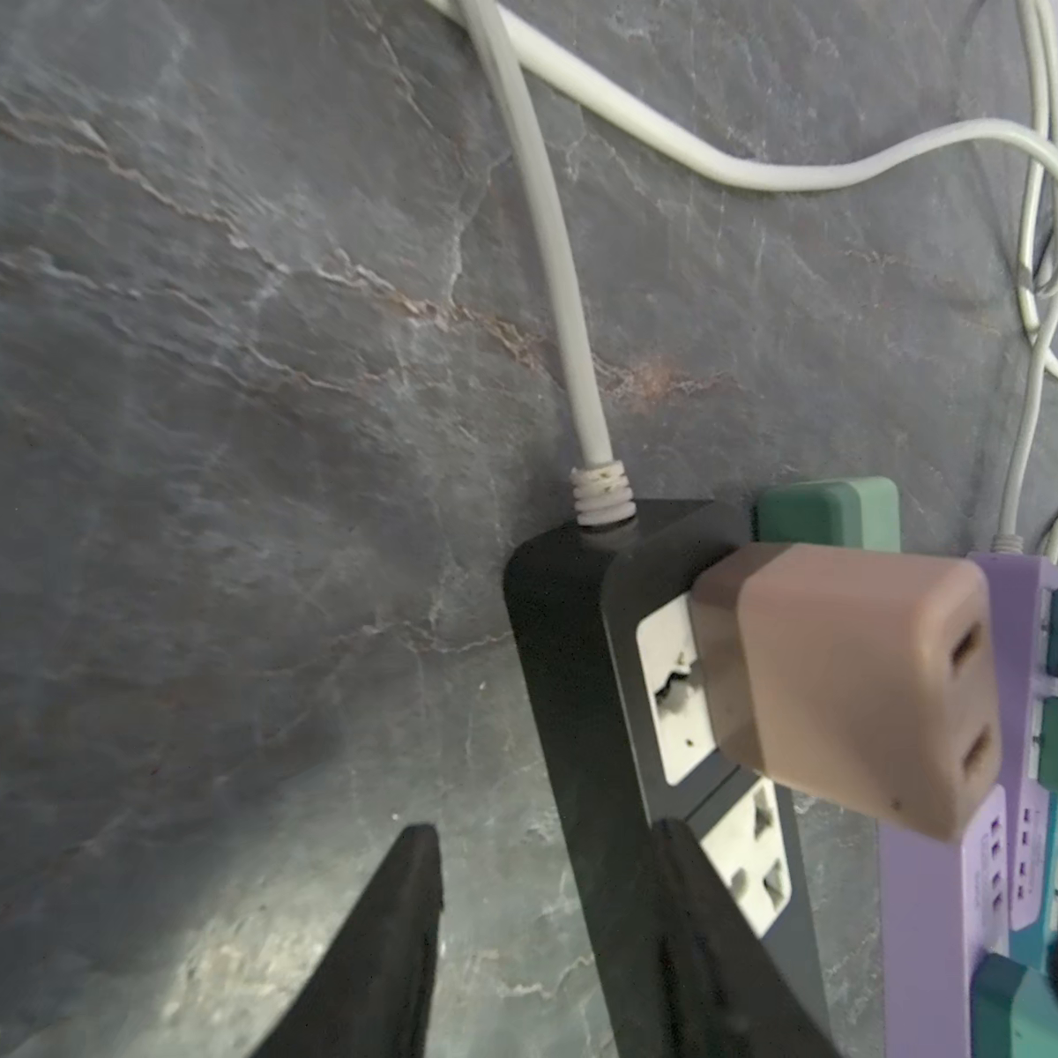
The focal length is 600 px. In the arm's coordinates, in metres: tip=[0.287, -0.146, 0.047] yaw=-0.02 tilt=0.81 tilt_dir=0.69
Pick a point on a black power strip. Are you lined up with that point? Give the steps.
Black power strip: pixel (579, 733)
Spot straight below the gripper: (420, 789)
Offset right in the picture ~ 0.028 m
Offset up in the picture ~ 0.009 m
Picture right, in the arm's axes = (cos(yaw), sin(yaw)) = (cos(-0.02), sin(-0.02)) = (1.000, -0.020)
Picture up, in the arm's axes = (-sin(yaw), cos(yaw)) = (0.020, 1.000)
Move = offset right * picture right + offset up * picture up = 0.028 * (1.000, -0.020) + 0.009 * (0.020, 1.000) = (0.028, 0.008) m
Goal = tip + move = (0.287, -0.146) + (0.028, 0.008) = (0.315, -0.138) m
Length of the move = sqrt(0.028**2 + 0.008**2) = 0.029 m
Lined up (within 0.02 m)? 0.029 >= 0.02, so no
